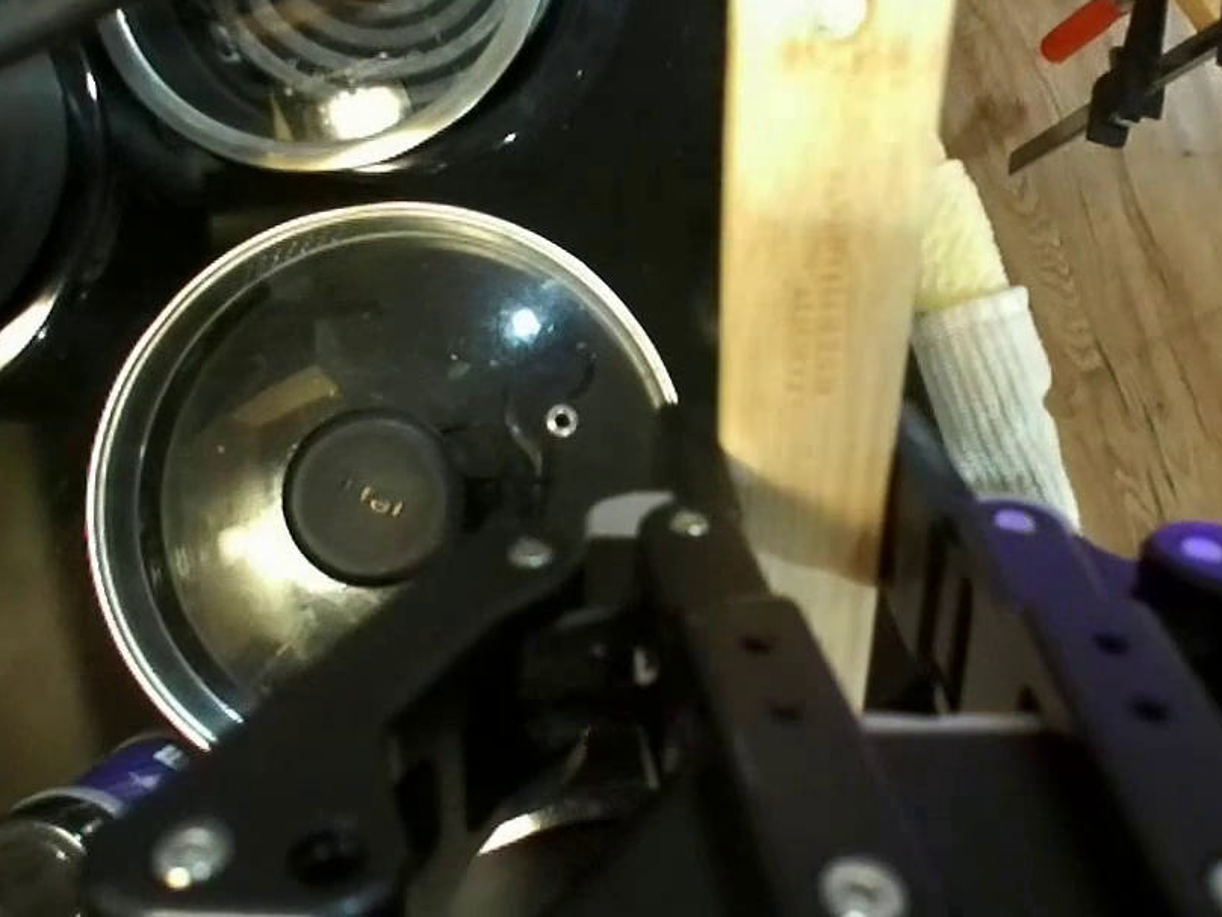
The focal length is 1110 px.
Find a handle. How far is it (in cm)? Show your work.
Position in the image: (832, 268)
Opposite edges: (720, 262), (920, 270)
Size in the image = √((920 - 720)² + (270 - 262)²) = 200 px
True size ≈ 2.5 cm
Depth = focal length × true size / size in the image = 1110 × 2.5 / 200 = 13.9 cm
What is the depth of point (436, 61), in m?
0.42
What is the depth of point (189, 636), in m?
0.40
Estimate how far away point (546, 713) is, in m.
0.12
